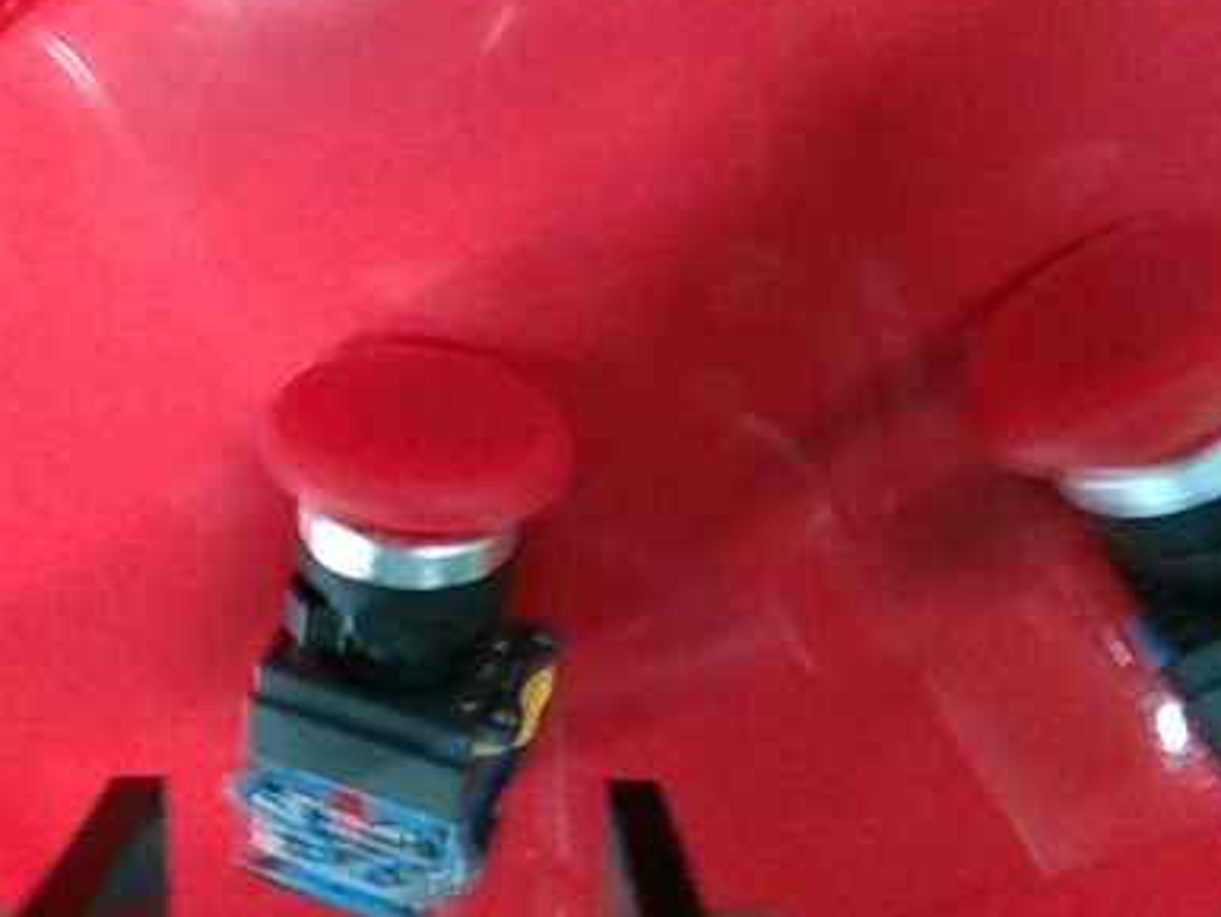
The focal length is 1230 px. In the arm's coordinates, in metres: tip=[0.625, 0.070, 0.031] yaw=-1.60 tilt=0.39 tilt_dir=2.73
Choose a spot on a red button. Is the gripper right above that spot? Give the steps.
Red button: pixel (404, 620)
Going straight down, the gripper lands at: (383, 840)
Gap right in the picture ≈ 0.003 m
Gap up in the picture ≈ 0.034 m
Picture right, in the arm's axes = (cos(yaw), sin(yaw)) = (cos(-1.60), sin(-1.60)) = (-0.029, -1.000)
Picture up, in the arm's axes = (-sin(yaw), cos(yaw)) = (1.000, -0.029)
Move = gap right × picture right + gap up × picture up = 0.003 × (-0.029, -1.000) + 0.034 × (1.000, -0.029) = (0.034, -0.004) m
New position = tip + move = (0.625, 0.070) + (0.034, -0.004) = (0.659, 0.066) m
Length of the move = √(0.034² + (-0.004)²) = 0.034 m
Lined up (within 0.02 m)? 0.034 ≥ 0.02, so no
